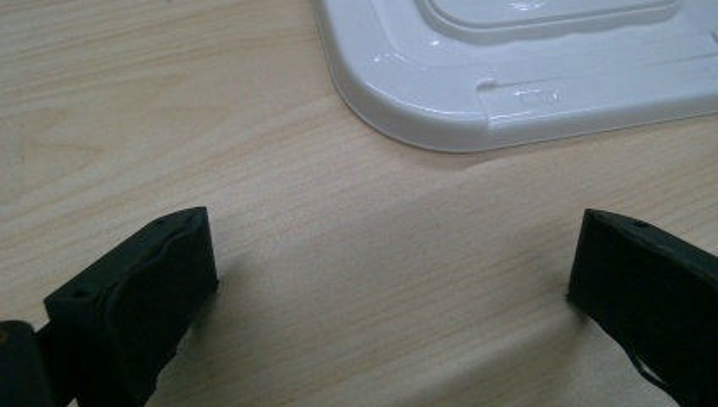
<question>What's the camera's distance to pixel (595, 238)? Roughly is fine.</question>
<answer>The camera is 8 centimetres from pixel (595, 238).</answer>
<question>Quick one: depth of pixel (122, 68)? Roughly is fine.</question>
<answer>The depth is 13 centimetres.</answer>
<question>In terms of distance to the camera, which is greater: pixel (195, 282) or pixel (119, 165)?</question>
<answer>Pixel (119, 165), it's more distant.</answer>
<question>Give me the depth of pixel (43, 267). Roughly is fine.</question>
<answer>About 10 centimetres from the camera.</answer>
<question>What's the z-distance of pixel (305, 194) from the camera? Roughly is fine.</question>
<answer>It's roughly 11 centimetres from the lens.</answer>
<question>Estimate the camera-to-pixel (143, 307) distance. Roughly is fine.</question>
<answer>I'd say 6 centimetres.</answer>
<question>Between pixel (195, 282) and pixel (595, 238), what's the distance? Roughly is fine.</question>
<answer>I'd say 9 centimetres.</answer>
